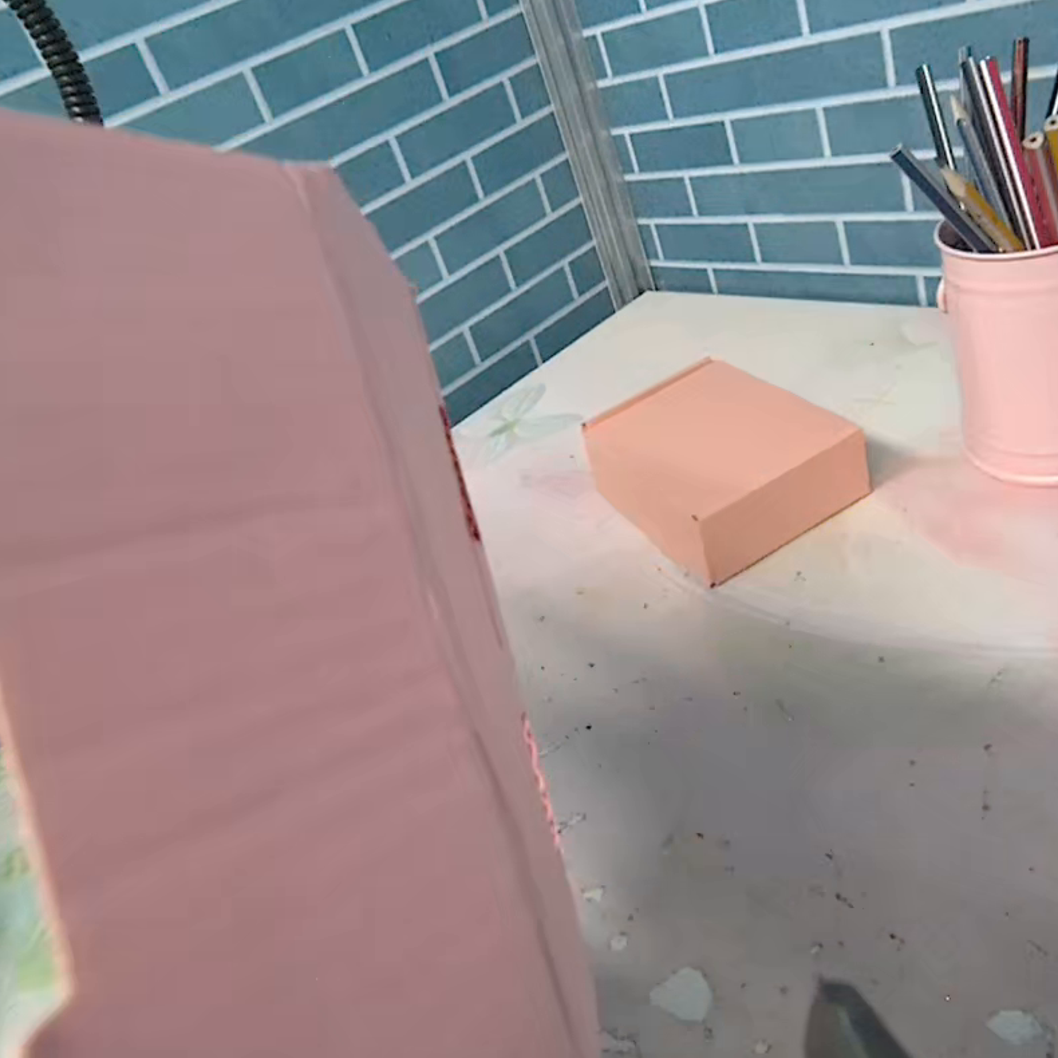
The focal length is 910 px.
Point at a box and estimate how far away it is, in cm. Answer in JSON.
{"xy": [723, 465], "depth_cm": 49.3}
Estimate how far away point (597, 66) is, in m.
0.83
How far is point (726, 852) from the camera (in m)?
0.35
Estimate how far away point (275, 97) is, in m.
0.70
